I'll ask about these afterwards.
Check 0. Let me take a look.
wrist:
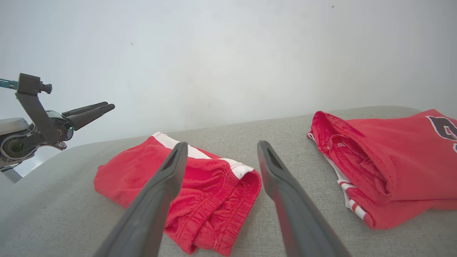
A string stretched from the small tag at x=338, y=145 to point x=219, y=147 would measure 0.202 m.
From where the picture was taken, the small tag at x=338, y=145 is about 0.230 m away.
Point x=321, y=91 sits 0.516 m from the camera.
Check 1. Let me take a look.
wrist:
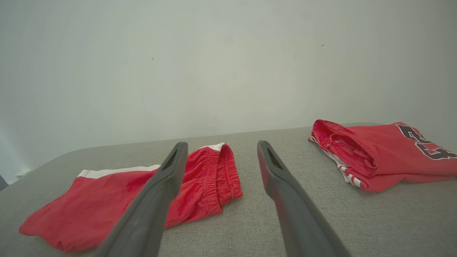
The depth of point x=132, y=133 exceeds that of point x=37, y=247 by 0.508 m.
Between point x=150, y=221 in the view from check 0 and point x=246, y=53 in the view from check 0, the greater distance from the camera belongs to point x=246, y=53 in the view from check 0.
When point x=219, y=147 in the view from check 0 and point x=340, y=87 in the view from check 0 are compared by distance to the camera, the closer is point x=219, y=147 in the view from check 0.
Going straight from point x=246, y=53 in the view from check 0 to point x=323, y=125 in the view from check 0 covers 0.332 m.
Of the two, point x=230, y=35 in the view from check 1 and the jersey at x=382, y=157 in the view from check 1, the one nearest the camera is the jersey at x=382, y=157 in the view from check 1.
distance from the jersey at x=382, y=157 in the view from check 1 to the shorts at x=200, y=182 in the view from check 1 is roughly 0.272 m
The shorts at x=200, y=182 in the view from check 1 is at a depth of 0.255 m.
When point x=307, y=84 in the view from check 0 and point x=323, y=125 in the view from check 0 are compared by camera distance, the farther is point x=307, y=84 in the view from check 0.
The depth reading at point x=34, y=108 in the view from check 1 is 0.767 m.
